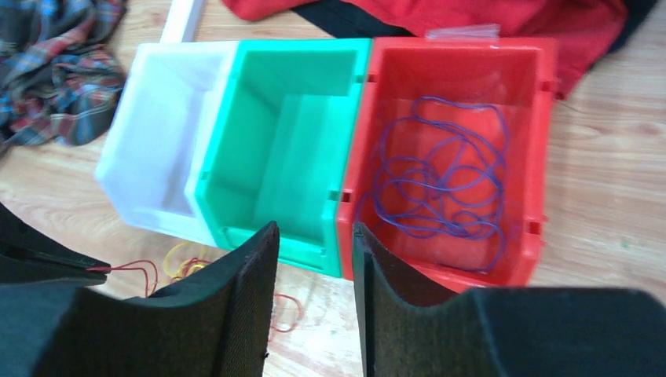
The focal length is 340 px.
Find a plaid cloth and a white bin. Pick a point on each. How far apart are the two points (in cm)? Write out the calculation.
Plaid cloth: at (61, 75), depth ~ 43.3 cm
White bin: at (151, 160), depth ~ 35.7 cm
Offset across the image ~ 19.6 cm
Depth offset = 43.3 - 35.7 = 7.6 cm
Straight-line distance = sqrt(offset across the image**2 + depth offset**2) = sqrt(19.6**2 + 7.6**2) = 21.0 cm
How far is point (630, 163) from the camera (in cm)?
24.7
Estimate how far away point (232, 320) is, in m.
0.07
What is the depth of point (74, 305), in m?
0.03
